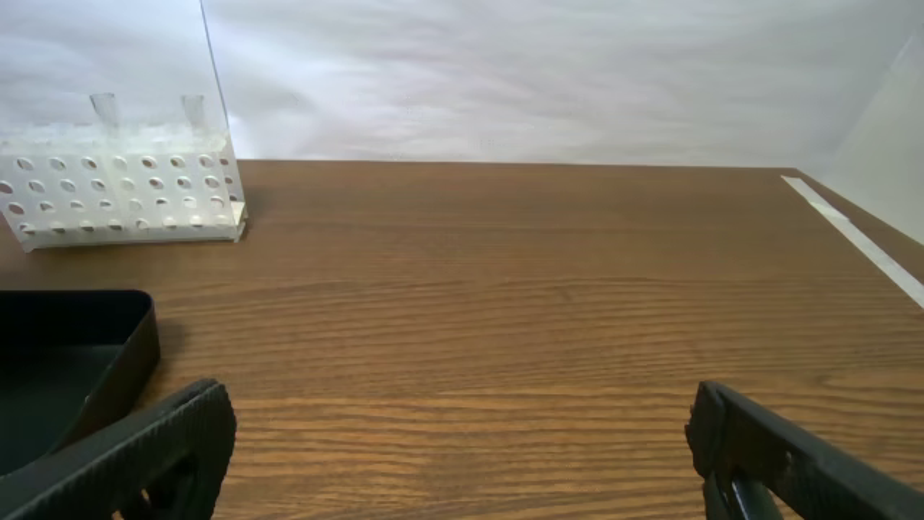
**From fingertips to the black tray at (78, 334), what's the distance (centimetres)? Reply in plain English.**
About 33.4 cm.

